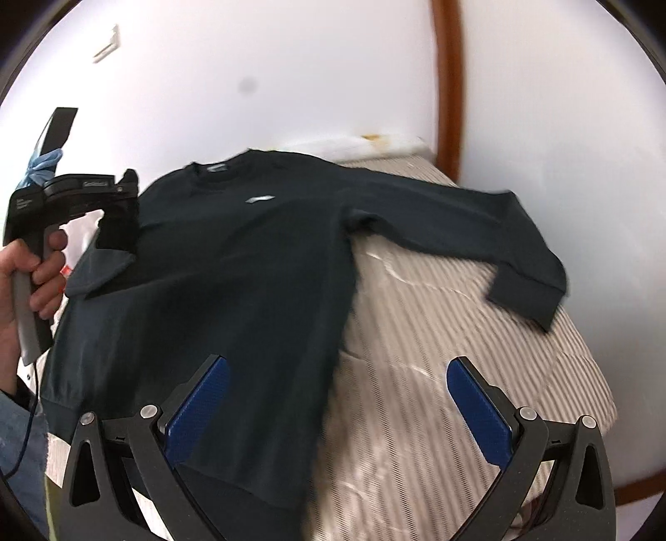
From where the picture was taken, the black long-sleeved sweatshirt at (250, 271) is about 26 cm away.
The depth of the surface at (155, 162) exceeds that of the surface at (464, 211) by 13 cm.
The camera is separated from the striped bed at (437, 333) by 23 cm.
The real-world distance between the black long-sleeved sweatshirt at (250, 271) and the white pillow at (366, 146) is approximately 39 cm.
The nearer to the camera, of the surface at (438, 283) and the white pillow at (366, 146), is the surface at (438, 283).
